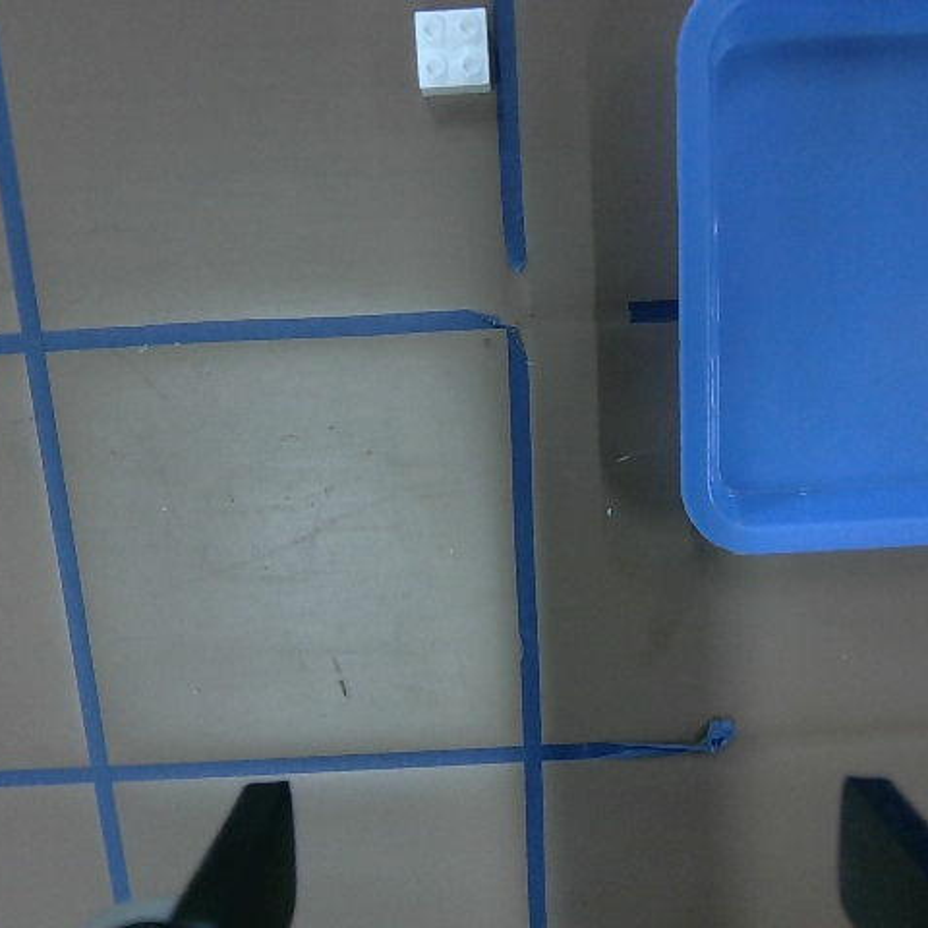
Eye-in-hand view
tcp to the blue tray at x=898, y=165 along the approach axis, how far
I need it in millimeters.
247
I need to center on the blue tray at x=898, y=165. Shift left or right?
right
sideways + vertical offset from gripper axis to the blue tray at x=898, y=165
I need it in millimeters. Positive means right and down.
(160, -164)
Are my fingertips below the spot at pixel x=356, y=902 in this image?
no
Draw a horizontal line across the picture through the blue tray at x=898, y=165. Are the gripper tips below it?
yes
